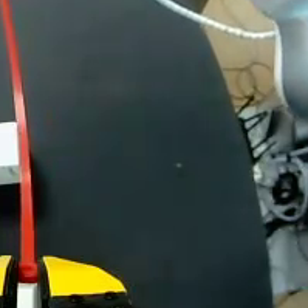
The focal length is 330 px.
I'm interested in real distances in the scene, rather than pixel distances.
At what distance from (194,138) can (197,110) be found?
56 millimetres

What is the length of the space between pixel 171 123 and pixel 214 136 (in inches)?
3.40

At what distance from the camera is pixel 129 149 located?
556 millimetres

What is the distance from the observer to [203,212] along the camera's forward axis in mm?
554

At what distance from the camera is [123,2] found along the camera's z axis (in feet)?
2.153

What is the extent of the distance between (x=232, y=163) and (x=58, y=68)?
14.46 inches

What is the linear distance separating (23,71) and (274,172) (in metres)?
1.090

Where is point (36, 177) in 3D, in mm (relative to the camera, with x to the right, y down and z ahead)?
(-188, 39, 505)

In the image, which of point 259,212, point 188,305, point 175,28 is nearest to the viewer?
point 188,305

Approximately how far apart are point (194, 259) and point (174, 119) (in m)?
0.243

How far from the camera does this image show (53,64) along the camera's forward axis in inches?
22.59

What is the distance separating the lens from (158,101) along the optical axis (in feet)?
1.958

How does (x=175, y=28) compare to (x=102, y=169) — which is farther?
(x=175, y=28)

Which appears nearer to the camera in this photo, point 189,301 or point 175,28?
point 189,301

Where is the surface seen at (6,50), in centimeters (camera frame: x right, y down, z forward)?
(-27.6, -20.1, 56.1)

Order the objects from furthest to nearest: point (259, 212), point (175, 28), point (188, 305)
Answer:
point (175, 28), point (259, 212), point (188, 305)

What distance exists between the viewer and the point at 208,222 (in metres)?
0.551

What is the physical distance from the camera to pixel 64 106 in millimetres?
553

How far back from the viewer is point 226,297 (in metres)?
0.520

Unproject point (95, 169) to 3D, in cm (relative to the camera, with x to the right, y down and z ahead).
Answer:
(-9.6, 2.5, 53.2)

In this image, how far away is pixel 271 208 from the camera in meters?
1.321

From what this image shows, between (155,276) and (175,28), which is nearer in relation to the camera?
(155,276)

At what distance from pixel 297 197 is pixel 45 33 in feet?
3.820
